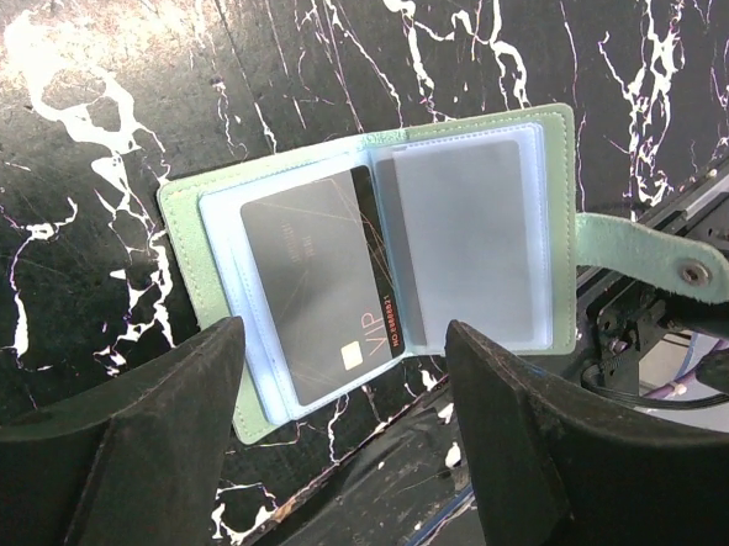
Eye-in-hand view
The Euclidean distance from the card holder at [487, 238] to the dark card at [310, 270] measures 7.0 cm.
From where the picture was taken, the dark card at [310, 270] is about 18.5 cm away.
Relative to the camera, the spot at pixel [96, 489] sits at a depth of 6.2 cm.
Comparing the black marbled table at [86, 122] and the card holder at [487, 238], the smaller distance from the camera belongs to the black marbled table.
The range from the camera to the spot at pixel [428, 115] is 21.4 cm.
The depth gap between the spot at pixel [259, 136] and the farther spot at pixel [682, 117] is 16.3 cm.
Straight-line distance, the black marbled table at [86, 122] to the spot at pixel [428, 115]: 13.5 cm.
